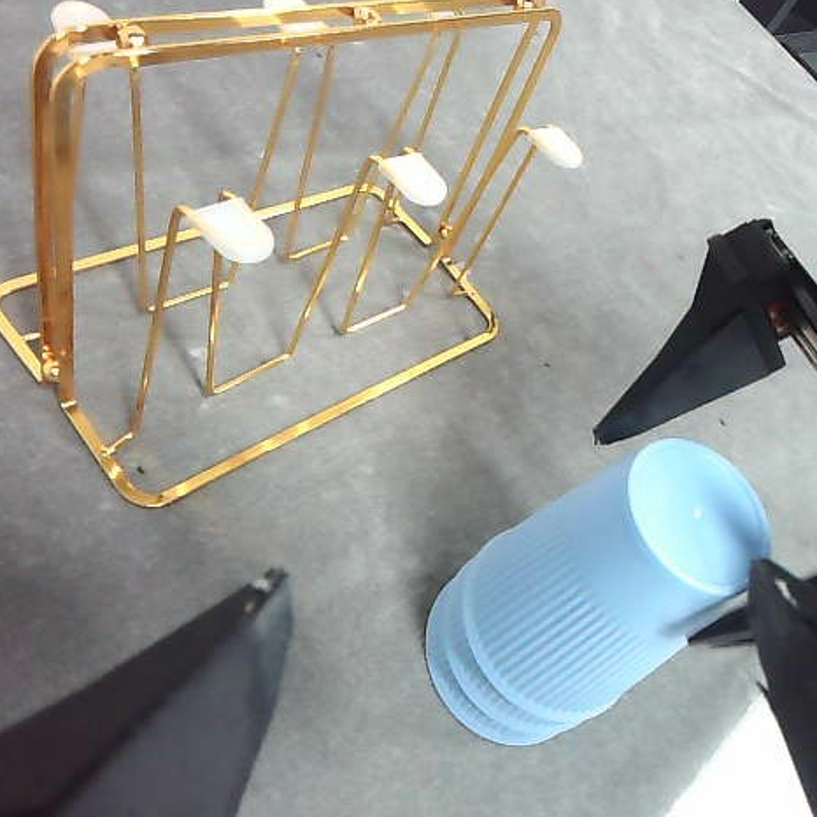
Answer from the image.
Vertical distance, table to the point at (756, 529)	15.6 centimetres
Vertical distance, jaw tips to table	23.5 centimetres
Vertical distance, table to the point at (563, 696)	6.9 centimetres
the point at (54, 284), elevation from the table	7.5 centimetres
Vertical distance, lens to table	34.1 centimetres
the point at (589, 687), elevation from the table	8.1 centimetres
